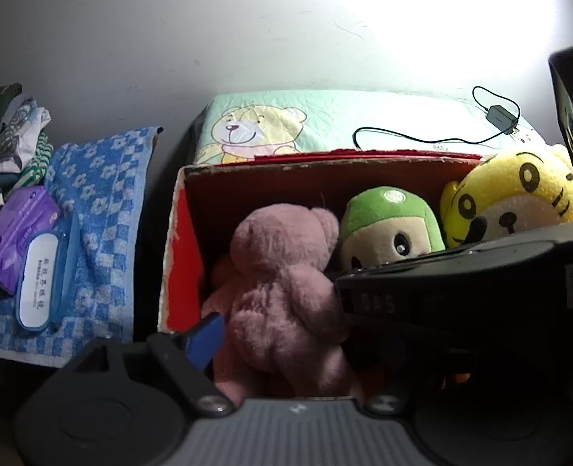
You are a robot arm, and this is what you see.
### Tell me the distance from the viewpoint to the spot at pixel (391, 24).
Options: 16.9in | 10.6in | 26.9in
16.9in

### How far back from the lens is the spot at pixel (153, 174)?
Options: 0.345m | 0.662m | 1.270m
0.662m

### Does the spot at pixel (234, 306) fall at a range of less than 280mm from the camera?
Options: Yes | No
Yes

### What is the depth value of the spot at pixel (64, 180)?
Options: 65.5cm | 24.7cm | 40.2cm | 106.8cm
40.2cm

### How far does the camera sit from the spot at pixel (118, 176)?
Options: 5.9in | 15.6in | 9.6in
15.6in

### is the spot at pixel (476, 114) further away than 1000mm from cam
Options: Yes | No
No

